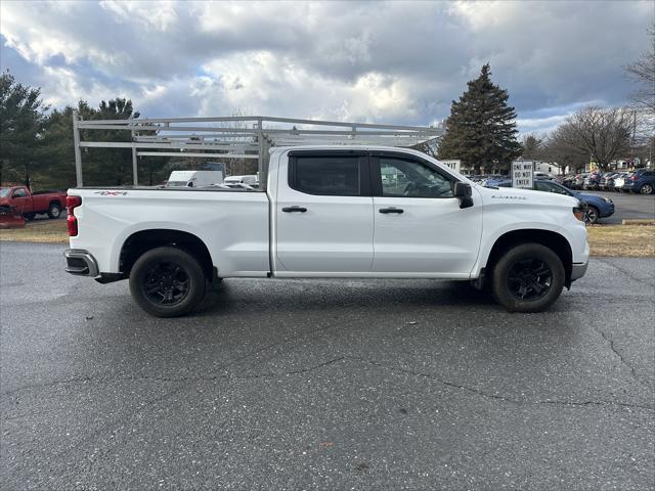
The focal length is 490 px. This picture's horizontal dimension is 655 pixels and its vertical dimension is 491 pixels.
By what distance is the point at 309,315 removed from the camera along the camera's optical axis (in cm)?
553

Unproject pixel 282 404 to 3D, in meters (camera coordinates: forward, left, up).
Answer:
(3.46, 0.32, -1.13)

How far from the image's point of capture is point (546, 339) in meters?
4.75

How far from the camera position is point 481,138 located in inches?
2434

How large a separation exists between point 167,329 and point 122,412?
1759 mm

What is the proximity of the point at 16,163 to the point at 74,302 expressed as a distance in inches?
935

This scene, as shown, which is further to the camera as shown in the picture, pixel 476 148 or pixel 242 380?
pixel 476 148

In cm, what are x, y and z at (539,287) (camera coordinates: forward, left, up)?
(554, -241, -48)

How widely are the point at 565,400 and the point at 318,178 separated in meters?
3.21

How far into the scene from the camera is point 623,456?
2.84m

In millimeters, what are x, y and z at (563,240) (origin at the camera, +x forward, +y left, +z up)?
(5516, -2672, 52)

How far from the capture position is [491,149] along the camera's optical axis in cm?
6184

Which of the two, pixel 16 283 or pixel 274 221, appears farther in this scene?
pixel 16 283

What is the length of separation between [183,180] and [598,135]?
6493 cm

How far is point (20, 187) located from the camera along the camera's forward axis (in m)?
22.3

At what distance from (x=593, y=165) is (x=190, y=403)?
289 feet

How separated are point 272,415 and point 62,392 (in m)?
1.67

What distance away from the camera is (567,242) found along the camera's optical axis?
5461 mm

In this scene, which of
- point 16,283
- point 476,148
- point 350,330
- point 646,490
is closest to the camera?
point 646,490

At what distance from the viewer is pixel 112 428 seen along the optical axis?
3156 mm

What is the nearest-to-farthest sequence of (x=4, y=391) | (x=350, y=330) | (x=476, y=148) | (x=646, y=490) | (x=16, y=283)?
(x=646, y=490), (x=4, y=391), (x=350, y=330), (x=16, y=283), (x=476, y=148)

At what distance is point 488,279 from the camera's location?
5699 millimetres
